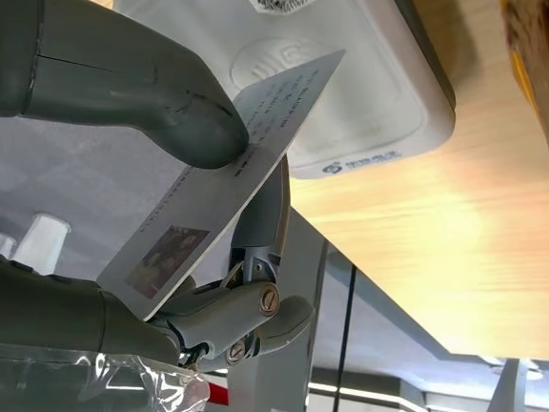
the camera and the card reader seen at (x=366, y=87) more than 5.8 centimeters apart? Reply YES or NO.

YES

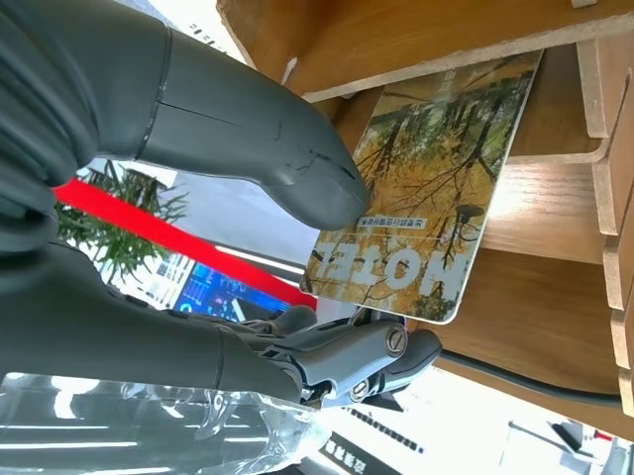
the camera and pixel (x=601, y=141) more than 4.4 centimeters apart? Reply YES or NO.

YES

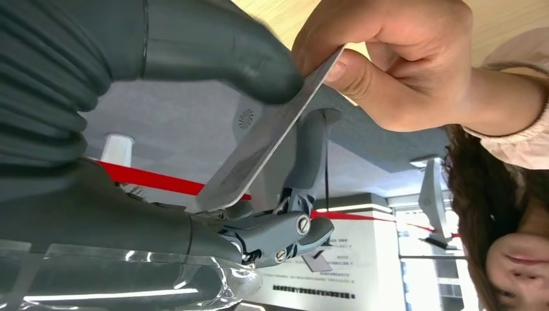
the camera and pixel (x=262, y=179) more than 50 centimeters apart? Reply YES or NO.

YES

